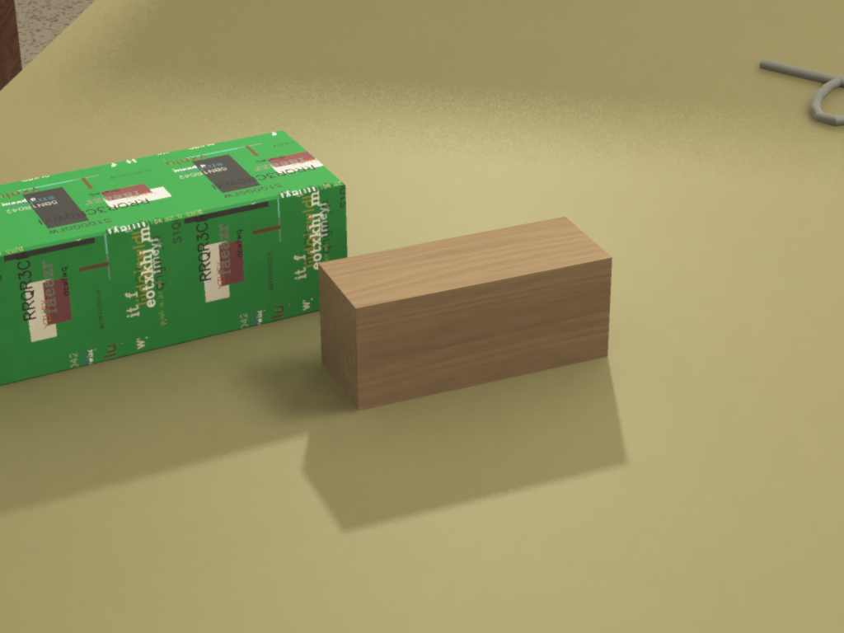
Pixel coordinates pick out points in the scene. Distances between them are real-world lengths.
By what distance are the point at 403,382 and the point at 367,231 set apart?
4.43 inches

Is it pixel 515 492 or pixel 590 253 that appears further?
pixel 590 253

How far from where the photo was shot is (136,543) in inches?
18.84

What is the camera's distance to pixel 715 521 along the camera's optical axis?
486 millimetres

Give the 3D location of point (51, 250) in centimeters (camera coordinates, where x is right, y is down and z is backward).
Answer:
(-10.4, -1.9, -53.7)

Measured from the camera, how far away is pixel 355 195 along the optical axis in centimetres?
66.3

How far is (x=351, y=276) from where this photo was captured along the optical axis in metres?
0.536

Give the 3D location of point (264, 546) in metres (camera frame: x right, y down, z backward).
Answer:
(-0.039, 0.058, -0.477)

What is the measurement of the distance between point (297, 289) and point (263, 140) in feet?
0.173

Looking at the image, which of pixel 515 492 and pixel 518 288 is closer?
pixel 515 492

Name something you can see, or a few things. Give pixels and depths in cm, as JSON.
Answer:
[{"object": "block", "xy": [463, 311], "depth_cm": 53.4}]

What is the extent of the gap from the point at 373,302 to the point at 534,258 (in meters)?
0.053

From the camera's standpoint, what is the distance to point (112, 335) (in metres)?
0.557

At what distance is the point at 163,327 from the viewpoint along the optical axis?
56.4 cm

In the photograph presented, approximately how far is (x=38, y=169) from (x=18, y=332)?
0.155 meters

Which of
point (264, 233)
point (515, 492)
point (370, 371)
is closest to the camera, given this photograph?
point (515, 492)

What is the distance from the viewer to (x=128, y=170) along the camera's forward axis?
0.580 m

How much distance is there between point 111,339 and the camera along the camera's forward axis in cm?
55.8
